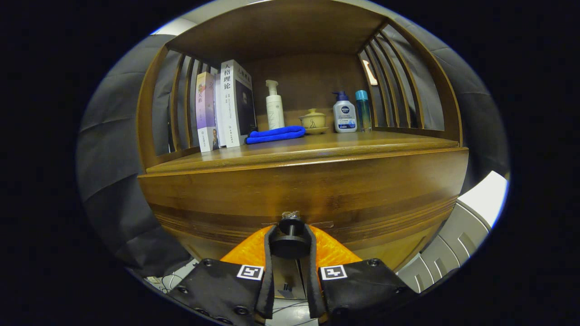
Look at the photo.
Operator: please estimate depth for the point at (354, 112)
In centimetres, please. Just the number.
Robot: 36.8
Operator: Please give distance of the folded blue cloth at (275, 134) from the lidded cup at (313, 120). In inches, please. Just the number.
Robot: 4.8
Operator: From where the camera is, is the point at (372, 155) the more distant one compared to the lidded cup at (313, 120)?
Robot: No
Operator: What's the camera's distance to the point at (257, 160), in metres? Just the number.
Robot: 0.147
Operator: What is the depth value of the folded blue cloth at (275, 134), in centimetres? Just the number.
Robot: 33.5
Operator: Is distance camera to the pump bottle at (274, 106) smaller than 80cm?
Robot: Yes
